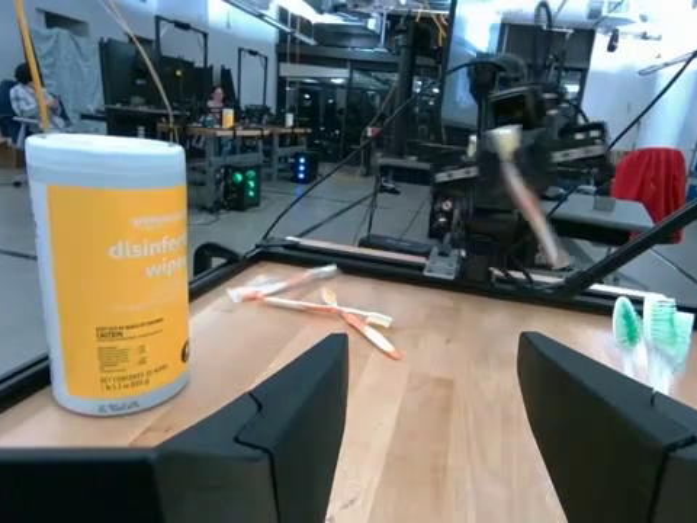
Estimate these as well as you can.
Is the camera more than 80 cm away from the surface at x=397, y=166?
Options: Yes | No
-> Yes
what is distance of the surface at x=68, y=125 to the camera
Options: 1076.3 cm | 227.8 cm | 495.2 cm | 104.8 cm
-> 495.2 cm
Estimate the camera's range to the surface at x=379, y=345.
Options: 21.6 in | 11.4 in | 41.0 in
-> 21.6 in
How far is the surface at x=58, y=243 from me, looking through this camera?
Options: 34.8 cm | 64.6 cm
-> 34.8 cm
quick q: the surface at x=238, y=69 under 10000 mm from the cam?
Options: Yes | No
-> Yes
